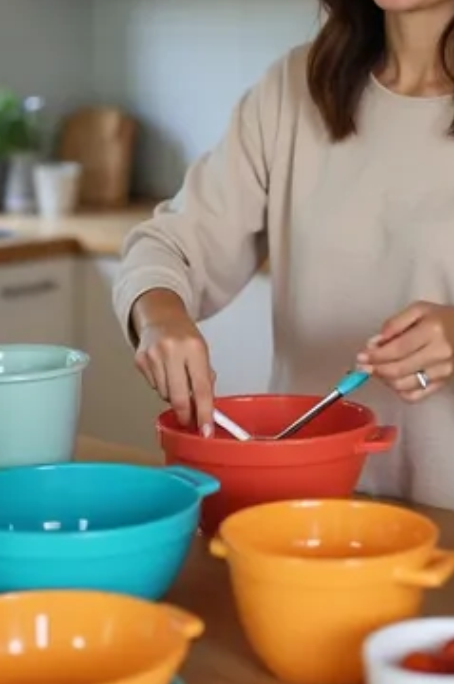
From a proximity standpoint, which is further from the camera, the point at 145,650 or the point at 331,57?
the point at 331,57

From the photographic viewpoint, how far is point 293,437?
1472mm

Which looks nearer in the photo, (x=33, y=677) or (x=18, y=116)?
(x=33, y=677)

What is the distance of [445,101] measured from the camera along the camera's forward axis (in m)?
1.83

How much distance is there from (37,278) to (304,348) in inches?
67.5

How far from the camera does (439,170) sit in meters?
1.81

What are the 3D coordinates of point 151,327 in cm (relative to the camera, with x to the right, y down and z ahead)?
(-8, -1, 162)

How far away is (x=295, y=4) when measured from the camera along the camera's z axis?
151 inches

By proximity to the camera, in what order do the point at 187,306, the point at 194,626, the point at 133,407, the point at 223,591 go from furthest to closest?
the point at 133,407 > the point at 187,306 > the point at 223,591 > the point at 194,626

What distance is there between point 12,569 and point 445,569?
30cm

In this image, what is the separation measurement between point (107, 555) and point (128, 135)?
3040 millimetres

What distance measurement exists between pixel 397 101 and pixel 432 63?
0.21ft

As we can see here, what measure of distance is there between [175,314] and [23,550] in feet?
1.83

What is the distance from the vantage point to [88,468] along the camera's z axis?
1.34 m

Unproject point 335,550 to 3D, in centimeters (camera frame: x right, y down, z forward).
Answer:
(8, 15, 121)

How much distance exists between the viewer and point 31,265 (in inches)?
138

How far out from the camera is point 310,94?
6.23ft

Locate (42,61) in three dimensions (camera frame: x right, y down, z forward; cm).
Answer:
(-48, -73, 417)

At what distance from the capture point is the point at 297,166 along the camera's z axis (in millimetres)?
1896

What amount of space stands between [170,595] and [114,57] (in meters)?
3.12

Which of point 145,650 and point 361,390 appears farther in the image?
point 361,390

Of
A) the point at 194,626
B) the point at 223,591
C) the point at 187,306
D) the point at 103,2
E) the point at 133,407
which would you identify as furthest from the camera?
the point at 103,2

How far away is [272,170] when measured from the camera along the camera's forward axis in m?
1.93
